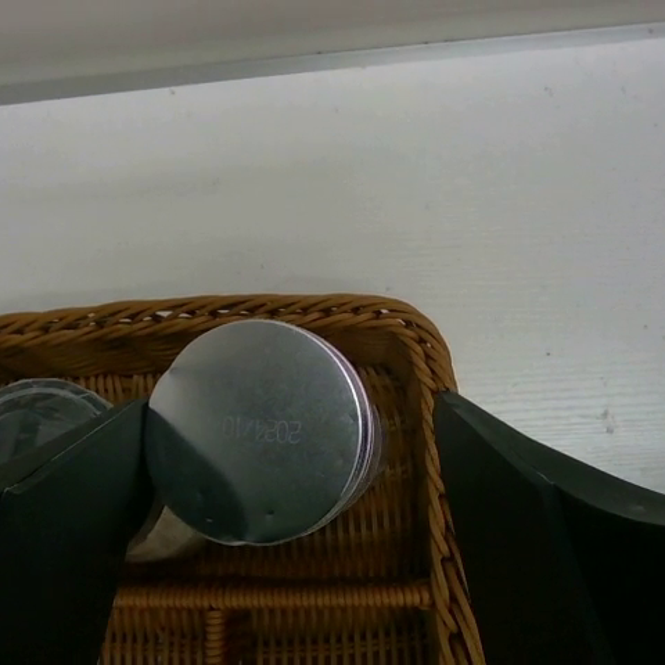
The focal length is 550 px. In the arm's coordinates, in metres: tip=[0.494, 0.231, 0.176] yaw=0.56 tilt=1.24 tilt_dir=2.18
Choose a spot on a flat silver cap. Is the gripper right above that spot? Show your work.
Flat silver cap: pixel (261, 431)
Where the gripper would land: (291, 408)
Gap right in the picture ≈ -0.004 m
Gap up in the picture ≈ -0.009 m
Picture right, in the arm's axes = (cos(yaw), sin(yaw)) = (cos(0.56), sin(0.56)) = (0.847, 0.531)
Picture up, in the arm's axes = (-sin(yaw), cos(yaw)) = (-0.531, 0.847)
Move = gap right × picture right + gap up × picture up = -0.004 × (0.847, 0.531) + (-0.009) × (-0.531, 0.847) = (0.001, -0.010) m
Goal = tip + move = (0.494, 0.231) + (0.001, -0.010) = (0.495, 0.221) m
Length of the move = √(0.001² + (-0.010)²) = 0.010 m
Lined up (within 0.02 m)? 0.010 < 0.02, so yes
